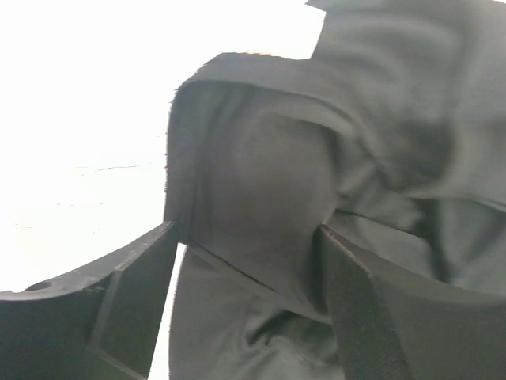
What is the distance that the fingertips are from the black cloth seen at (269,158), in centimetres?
3.7
